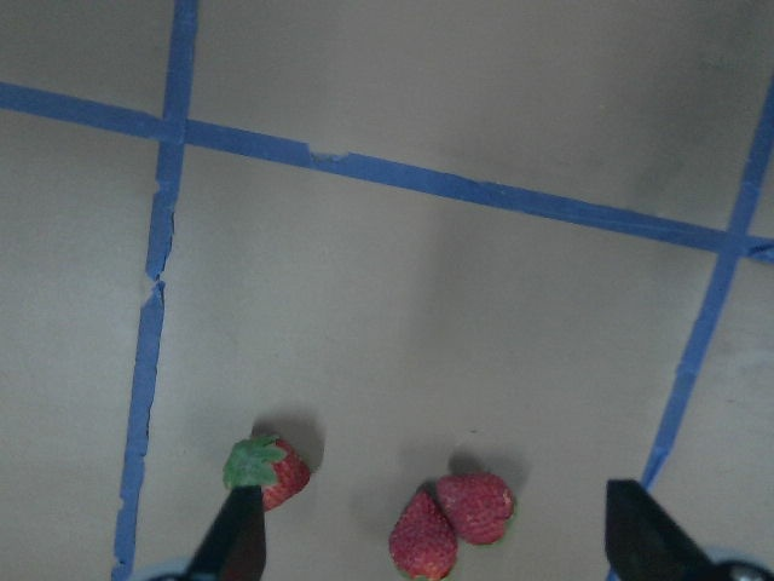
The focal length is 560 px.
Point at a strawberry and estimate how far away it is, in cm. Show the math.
Pixel: (423, 541)
Edges: (398, 520), (455, 560)
Apparent span = √((455 - 398)² + (560 - 520)²) = 70 px
Physical span ≈ 3.0 cm
Distance from the camera = focal length · physical span / apparent span = 560 · 3.0 / 70 = 24.0 cm
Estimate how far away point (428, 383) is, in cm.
25.8
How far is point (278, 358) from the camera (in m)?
0.251
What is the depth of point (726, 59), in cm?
23.0
